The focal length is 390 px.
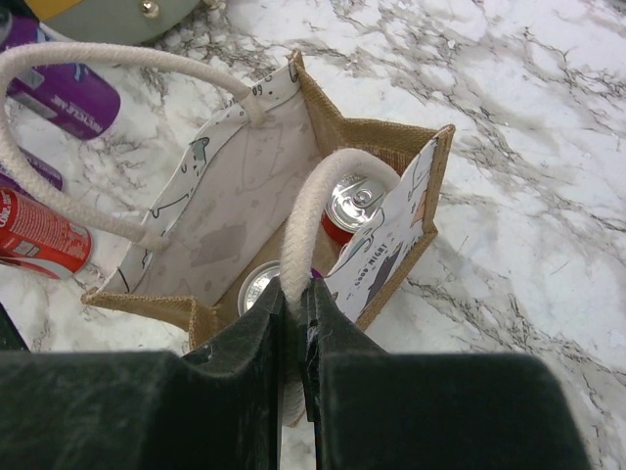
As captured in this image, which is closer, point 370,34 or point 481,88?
point 481,88

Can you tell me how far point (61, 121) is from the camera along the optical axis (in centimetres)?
36.2

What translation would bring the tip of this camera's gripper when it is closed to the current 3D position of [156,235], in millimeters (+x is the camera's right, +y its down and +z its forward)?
(-96, -19, 98)

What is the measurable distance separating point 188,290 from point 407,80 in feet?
1.06

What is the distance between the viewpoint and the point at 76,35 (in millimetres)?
449

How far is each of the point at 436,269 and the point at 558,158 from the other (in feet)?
0.54

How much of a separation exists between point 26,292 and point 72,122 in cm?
19.6

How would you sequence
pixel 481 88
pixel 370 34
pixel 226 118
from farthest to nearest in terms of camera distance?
pixel 370 34, pixel 481 88, pixel 226 118

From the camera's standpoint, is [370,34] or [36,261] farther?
[370,34]

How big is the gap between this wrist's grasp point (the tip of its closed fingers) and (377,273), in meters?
0.14

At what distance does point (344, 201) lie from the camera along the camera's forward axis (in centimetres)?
26.6

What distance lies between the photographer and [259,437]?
6.4cm

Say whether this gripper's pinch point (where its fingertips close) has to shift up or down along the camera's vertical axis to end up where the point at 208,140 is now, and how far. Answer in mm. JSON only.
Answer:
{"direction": "up", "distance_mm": 86}

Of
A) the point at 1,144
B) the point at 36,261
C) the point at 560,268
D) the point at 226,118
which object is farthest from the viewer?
the point at 36,261

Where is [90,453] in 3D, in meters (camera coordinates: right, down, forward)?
(-0.017, 0.017, 0.029)

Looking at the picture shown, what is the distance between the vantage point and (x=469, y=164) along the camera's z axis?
15.13 inches

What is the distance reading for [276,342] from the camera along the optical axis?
8.4cm

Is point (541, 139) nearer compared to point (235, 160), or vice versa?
point (235, 160)

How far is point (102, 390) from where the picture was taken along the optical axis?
0.03 metres

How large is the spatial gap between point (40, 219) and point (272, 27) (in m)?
0.35

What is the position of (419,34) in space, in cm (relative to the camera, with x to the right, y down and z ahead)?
(12.3, -23.8, 45.1)

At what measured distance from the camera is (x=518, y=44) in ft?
1.39

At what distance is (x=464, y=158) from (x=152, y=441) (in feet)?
1.33

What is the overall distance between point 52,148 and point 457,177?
489mm

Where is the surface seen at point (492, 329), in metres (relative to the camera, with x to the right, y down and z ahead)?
(0.152, 0.079, 0.328)

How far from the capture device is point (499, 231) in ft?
1.17

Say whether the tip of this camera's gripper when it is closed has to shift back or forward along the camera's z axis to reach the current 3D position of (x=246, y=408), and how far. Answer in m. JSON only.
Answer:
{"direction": "back", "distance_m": 0.097}
